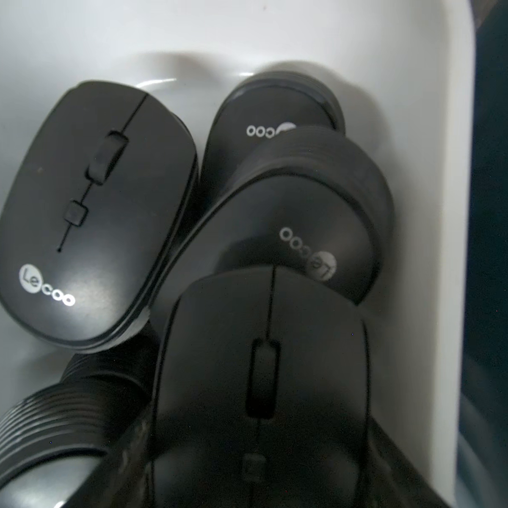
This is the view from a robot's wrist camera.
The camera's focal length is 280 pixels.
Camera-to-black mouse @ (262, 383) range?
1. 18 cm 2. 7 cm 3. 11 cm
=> 2
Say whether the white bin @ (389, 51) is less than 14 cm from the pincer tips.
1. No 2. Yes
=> 2
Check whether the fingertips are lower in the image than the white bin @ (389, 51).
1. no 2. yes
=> 2
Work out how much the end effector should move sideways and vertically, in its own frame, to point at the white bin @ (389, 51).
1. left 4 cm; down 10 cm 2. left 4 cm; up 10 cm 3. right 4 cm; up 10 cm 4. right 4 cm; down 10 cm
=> 3
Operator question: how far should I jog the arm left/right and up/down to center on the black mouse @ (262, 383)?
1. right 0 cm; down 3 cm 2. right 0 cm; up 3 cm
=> 2
